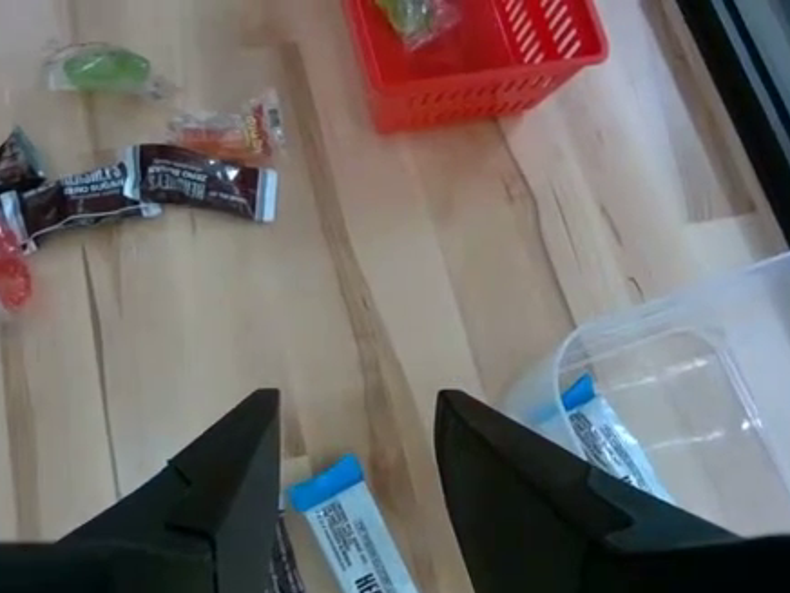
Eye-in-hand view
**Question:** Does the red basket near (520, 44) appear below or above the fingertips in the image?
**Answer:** The red basket near (520, 44) appears above the fingertips in the image.

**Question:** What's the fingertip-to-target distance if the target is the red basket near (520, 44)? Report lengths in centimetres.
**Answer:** It's 28.5 cm.

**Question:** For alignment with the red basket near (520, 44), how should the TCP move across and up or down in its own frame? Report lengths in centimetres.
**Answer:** It's 9.8 cm right and 8.6 cm up.

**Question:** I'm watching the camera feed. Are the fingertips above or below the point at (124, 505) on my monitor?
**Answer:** The fingertips appear above the point at (124, 505) in the shot.

